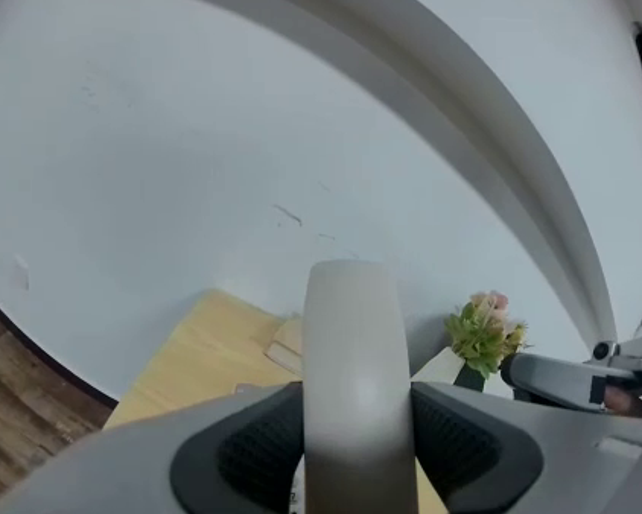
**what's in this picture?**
A gripper with black pads holds a long, rounded whitish object in front of a pale wall, with a light wood surface, a small bunch of flowers and part of another grey and black device behind it.

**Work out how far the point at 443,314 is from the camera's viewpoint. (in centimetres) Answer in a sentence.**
The point at 443,314 has a depth from the camera of 67.6 cm.

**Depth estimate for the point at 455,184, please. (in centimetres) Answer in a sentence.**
In camera coordinates, the point at 455,184 has a depth of 57.5 cm.

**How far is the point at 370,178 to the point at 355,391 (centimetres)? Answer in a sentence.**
Measured in 3D, the distance from the point at 370,178 to the point at 355,391 is 54.7 cm.

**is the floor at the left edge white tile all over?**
No, it's brown and wood-look.

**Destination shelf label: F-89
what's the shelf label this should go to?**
It should go to shelf F-89.

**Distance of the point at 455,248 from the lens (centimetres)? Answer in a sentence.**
As far as I can tell, the point at 455,248 is 62.4 cm from the camera.

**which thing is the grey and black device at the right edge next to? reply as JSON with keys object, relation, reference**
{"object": "grey and black device", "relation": "next to", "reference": "flowers"}

